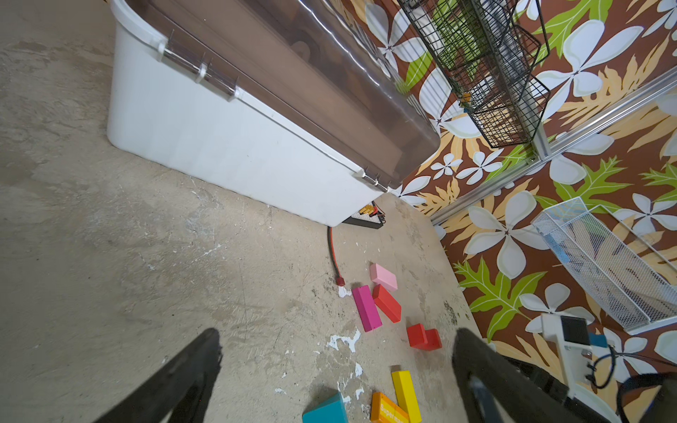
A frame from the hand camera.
Relative to the gripper in the camera image, which side does the red block @ 384,300 leave unoccupied, left or right?
Left
Suppose a grasp at the current spot misses the red block @ 384,300. Seen from the camera, which side of the red block @ 384,300 did the empty grasp land on, right or left?
Left
If someone viewed this photo upside down, would the yellow bar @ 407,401 look higher than the red block @ 384,300 to them?
Yes
